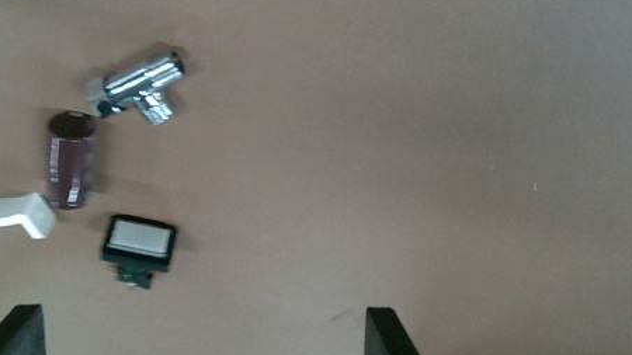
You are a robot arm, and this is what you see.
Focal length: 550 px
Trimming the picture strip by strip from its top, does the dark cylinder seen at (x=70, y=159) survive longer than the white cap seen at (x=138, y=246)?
No
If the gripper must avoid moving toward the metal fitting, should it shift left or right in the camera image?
Right
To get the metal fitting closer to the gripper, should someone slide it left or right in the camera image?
Right
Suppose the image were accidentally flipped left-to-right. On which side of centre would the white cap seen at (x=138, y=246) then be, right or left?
Right
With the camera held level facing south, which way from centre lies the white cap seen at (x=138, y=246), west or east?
East
